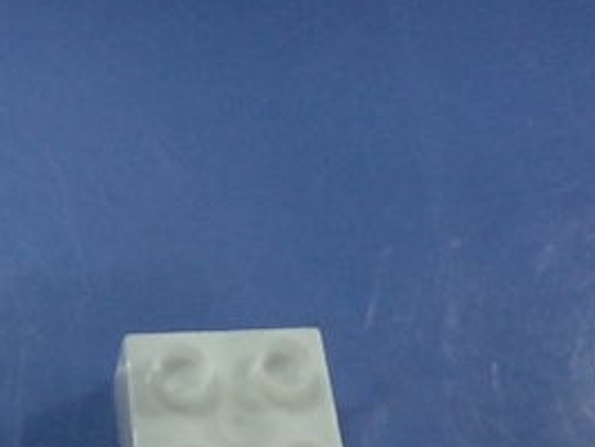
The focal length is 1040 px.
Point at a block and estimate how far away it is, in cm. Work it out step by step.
Location: (231, 441)
Edge pixels: (122, 435), (337, 427)
Size in the image = √((337 − 122)² + (435 − 427)²) = 215 px
True size ≈ 3.3 cm
Distance from the camera = focal length × true size / size in the image = 1040 × 3.3 / 215 = 16.0 cm
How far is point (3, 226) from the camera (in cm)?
19.4
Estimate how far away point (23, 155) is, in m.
0.20
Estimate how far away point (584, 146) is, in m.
0.22
